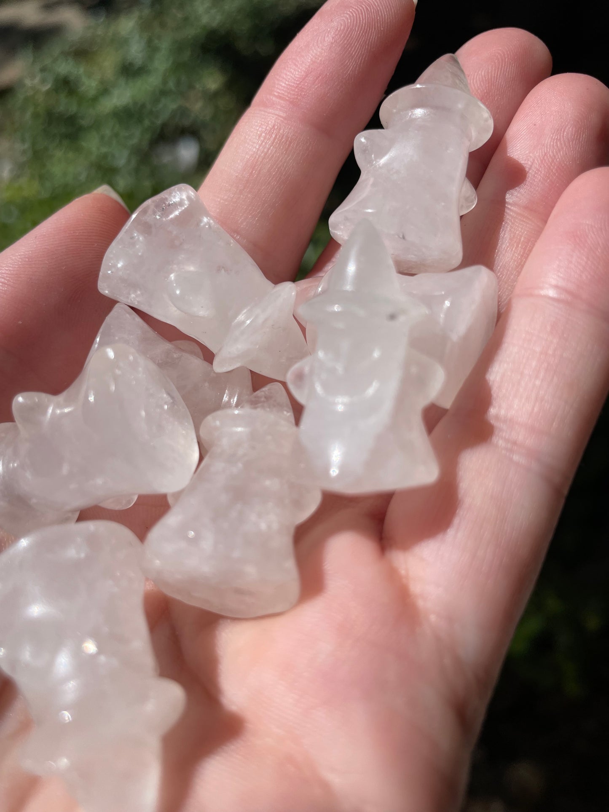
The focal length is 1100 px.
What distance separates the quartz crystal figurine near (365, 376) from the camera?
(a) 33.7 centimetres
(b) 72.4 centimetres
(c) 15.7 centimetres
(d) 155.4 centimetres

c

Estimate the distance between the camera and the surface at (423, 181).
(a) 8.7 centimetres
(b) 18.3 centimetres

b

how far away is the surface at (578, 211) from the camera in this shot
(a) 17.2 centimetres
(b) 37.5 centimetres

a

